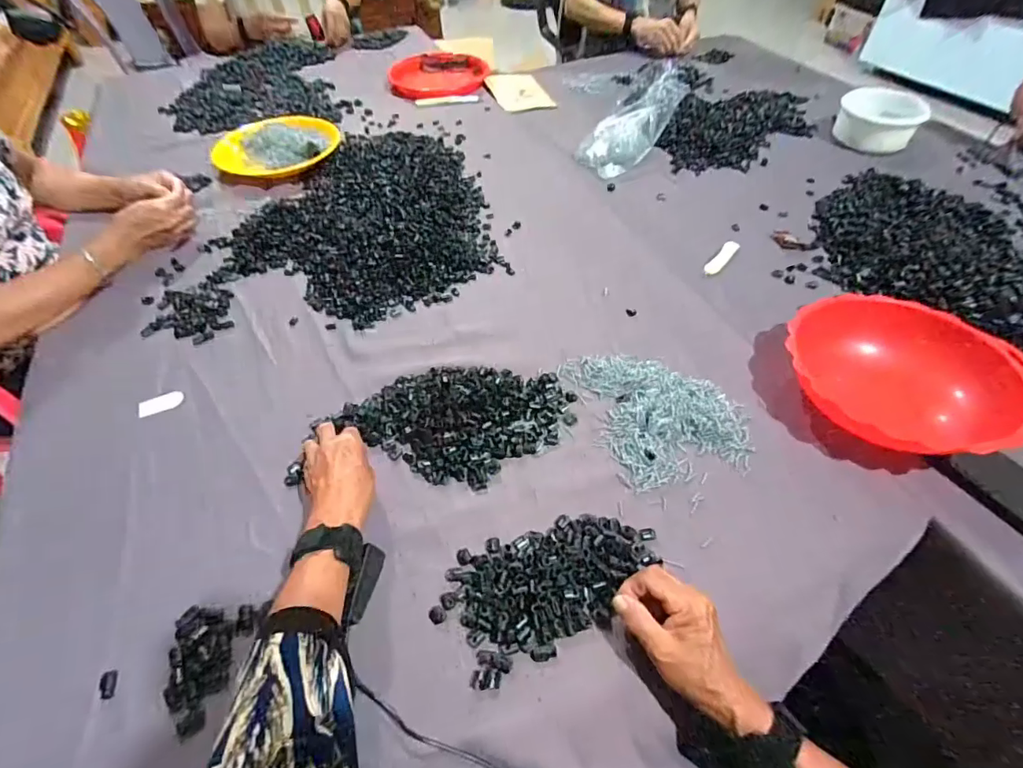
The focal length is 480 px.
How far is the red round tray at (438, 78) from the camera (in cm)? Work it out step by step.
Endpoints: (387, 80), (490, 70)
Actual span: about 26.3 cm
Apparent span = sqrt((490 - 387)^2 + (80 - 70)^2) = 103 px
Depth = focal length * actual span / apparent span = 480 * 26.3 / 103 = 122.6 cm
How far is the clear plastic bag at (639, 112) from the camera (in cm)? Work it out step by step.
Endpoints: (678, 69), (593, 171)
Actual span: about 27.0 cm
Apparent span = sqrt((678 - 593)^2 + (171 - 69)^2) = 133 px
Depth = focal length * actual span / apparent span = 480 * 27.0 / 133 = 97.4 cm
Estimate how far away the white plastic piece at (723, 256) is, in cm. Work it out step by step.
Endpoints: (737, 242), (706, 275)
Actual span: about 7.5 cm
Apparent span = sqrt((737 - 706)^2 + (275 - 242)^2) = 45 px
Depth = focal length * actual span / apparent span = 480 * 7.5 / 45 = 80.0 cm
